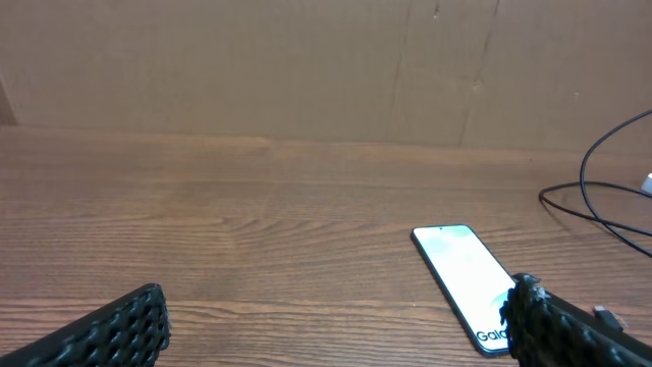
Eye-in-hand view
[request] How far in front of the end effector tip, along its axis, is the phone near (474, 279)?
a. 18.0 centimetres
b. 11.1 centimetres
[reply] a
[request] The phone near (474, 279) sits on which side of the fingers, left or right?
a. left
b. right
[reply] b
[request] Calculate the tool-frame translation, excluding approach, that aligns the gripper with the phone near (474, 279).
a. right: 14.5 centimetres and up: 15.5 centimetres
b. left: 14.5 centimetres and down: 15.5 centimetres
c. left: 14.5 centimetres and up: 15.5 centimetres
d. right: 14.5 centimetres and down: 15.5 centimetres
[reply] d
